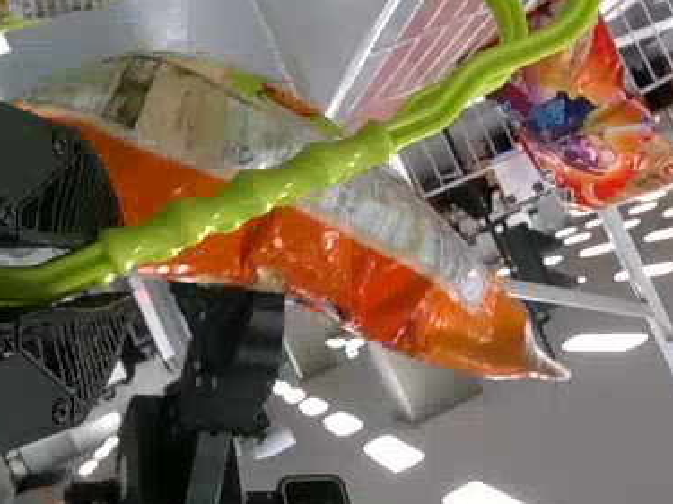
From the camera's viewpoint, the farther of the spot at (169, 226) and the spot at (198, 140) is the spot at (198, 140).
Looking at the spot at (365, 295) and the spot at (119, 171), the one further back is the spot at (365, 295).
In this image, the depth of the spot at (300, 246) is roughly 201 mm.
From where the picture was taken, the spot at (345, 230) is about 203 mm away.
The distance between the camera and the spot at (122, 104) comes out to 192 mm.
